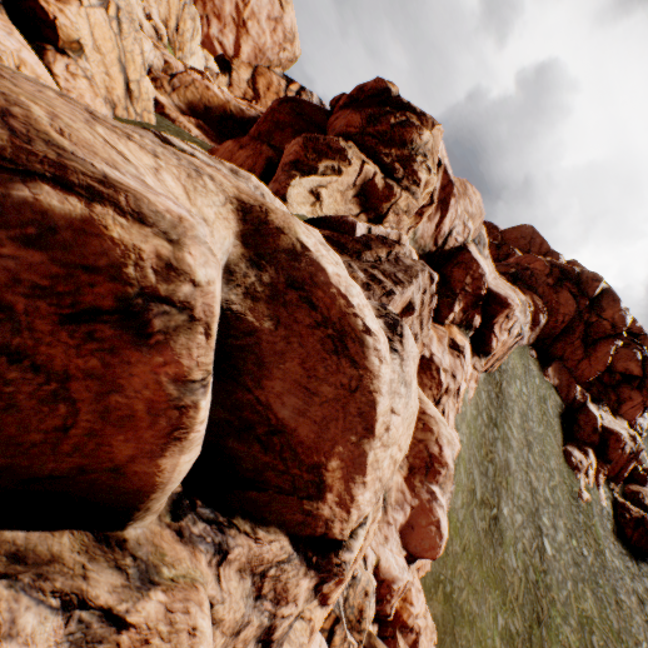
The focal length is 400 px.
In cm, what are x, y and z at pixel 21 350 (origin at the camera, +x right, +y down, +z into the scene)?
(-214, 20, 296)

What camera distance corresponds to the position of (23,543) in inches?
130

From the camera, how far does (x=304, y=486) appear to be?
4890mm

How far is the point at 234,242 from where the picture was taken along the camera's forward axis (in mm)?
4984

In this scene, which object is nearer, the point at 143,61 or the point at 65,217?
the point at 65,217

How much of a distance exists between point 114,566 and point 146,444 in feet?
3.57

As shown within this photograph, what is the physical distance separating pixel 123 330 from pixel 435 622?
914 inches

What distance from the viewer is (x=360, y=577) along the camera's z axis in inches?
495

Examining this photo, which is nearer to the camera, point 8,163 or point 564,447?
point 8,163

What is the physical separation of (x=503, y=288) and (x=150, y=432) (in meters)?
29.3

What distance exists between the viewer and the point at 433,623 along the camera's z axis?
726 inches

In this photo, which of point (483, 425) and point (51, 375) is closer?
point (51, 375)

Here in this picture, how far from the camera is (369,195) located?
16.3 m

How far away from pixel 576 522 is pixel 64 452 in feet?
154

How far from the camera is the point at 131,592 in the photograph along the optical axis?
3.16 meters

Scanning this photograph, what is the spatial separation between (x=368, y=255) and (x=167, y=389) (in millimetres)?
9058

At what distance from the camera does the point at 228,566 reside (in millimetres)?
4234

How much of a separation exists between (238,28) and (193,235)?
7306cm

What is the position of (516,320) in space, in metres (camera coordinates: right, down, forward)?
(14.24, -0.18, 28.91)

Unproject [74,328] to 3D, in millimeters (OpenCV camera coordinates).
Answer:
(-1772, 41, 2959)

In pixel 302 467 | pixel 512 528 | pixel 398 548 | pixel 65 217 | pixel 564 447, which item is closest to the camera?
pixel 65 217

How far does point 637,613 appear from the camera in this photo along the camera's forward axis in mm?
35741

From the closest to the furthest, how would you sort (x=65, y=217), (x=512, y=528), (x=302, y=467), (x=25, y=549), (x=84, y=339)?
(x=65, y=217) → (x=84, y=339) → (x=25, y=549) → (x=302, y=467) → (x=512, y=528)
